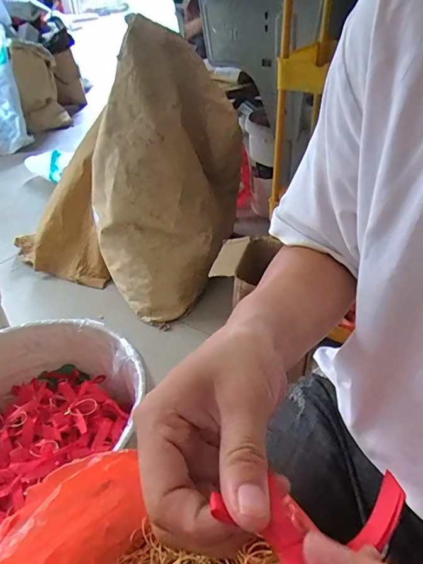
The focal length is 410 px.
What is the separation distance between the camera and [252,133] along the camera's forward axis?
4.743 ft

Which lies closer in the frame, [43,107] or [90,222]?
[90,222]

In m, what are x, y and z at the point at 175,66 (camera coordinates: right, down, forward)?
(-0.077, -0.467, 0.884)

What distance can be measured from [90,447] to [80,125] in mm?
2533

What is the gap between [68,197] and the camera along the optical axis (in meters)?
1.24

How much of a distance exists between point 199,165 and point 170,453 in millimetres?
895

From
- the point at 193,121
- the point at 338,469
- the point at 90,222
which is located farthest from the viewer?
the point at 90,222

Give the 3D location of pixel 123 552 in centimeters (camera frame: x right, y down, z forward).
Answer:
(-5.4, 16.7, 25.2)

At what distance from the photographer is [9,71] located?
2403mm

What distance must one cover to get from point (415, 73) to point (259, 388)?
0.18 metres

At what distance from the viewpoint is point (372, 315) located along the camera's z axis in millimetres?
273

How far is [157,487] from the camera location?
0.541ft

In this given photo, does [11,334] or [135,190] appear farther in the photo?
[135,190]

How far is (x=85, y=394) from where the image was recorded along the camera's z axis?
0.57m

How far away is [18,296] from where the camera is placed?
1.21m

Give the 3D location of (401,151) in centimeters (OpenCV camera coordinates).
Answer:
(10.7, -7.4, 23.0)

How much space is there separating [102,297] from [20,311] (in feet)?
0.77

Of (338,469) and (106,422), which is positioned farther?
(106,422)

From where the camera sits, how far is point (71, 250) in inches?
47.94

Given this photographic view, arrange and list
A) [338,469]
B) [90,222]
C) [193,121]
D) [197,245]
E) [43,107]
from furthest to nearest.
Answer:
[43,107]
[90,222]
[197,245]
[193,121]
[338,469]

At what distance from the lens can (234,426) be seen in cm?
17.7

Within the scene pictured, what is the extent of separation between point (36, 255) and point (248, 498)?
48.88 inches

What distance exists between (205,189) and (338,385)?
29.80 inches
